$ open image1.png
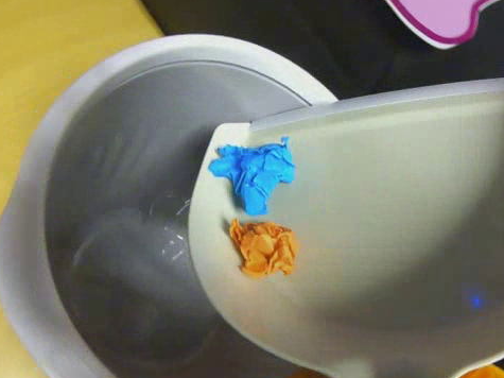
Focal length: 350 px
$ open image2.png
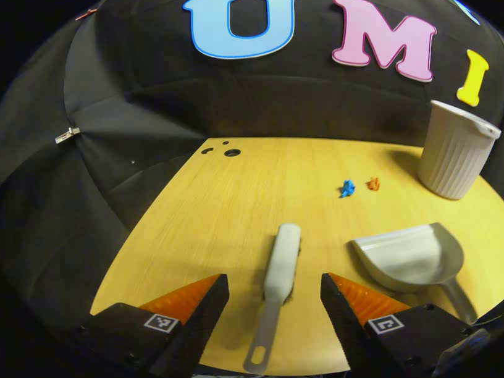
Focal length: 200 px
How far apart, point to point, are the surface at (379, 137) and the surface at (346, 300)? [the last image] Going straight from the surface at (379, 137) to the surface at (346, 300) covers 69.9 cm.
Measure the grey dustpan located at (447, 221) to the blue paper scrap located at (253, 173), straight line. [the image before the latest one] The estimated distance from the blue paper scrap located at (253, 173) to the grey dustpan located at (447, 221) is 11.3 cm.
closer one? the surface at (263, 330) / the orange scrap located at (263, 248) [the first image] Between the surface at (263, 330) and the orange scrap located at (263, 248), the one closer to the camera is the surface at (263, 330).
